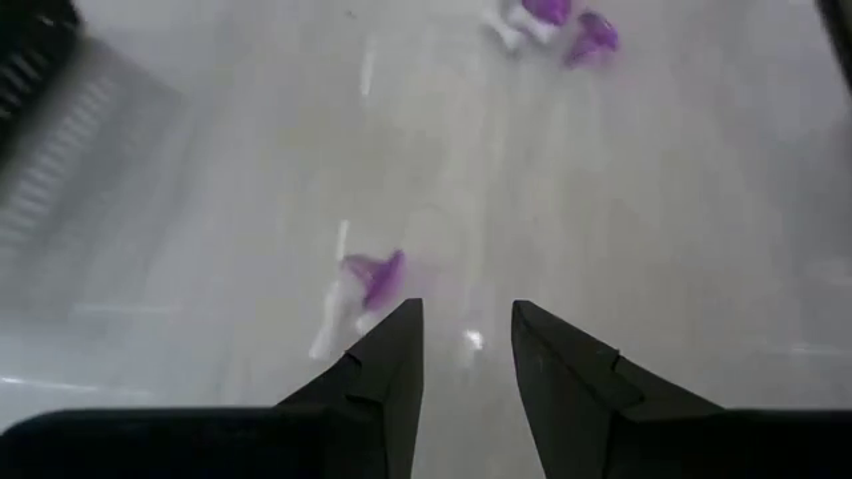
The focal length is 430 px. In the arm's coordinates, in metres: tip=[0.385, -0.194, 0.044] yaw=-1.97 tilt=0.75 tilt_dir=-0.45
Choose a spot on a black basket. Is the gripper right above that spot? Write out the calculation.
Black basket: pixel (40, 21)
Going straight down, the gripper lands at: (454, 346)
Error right in the picture ≈ -0.166 m
Error up in the picture ≈ 0.124 m
Picture right, in the arm's axes = (cos(yaw), sin(yaw)) = (cos(-1.97), sin(-1.97)) = (-0.389, -0.921)
Picture up, in the arm's axes = (-sin(yaw), cos(yaw)) = (0.921, -0.389)
Move = error right × picture right + error up × picture up = -0.166 × (-0.389, -0.921) + 0.124 × (0.921, -0.389) = (0.179, 0.105) m
Target = tip + move = (0.385, -0.194) + (0.179, 0.105) = (0.564, -0.089) m
Distance to move = √(0.179² + 0.105²) = 0.208 m
Lined up (within 0.02 m)? 0.208 ≥ 0.02, so no
